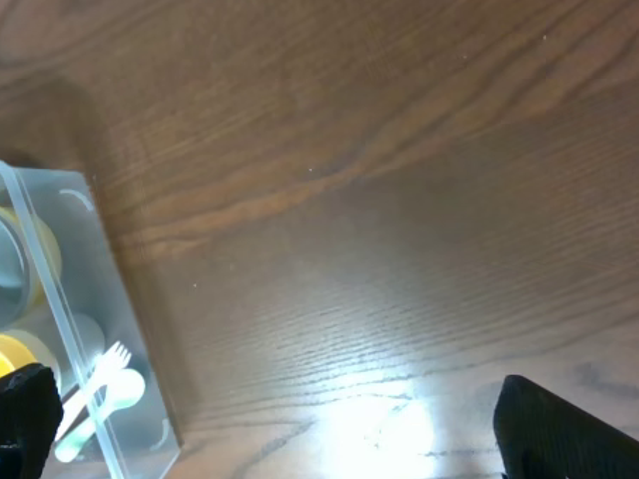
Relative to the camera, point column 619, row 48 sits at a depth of 12.4 inches.
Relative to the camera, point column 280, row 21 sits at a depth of 13.9 inches.
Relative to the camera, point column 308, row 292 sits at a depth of 15.1 inches.
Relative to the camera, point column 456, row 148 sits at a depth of 13.5 inches.
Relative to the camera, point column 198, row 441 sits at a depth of 16.8 inches.
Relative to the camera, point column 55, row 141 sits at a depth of 16.1 inches.
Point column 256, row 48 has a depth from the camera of 14.2 inches.
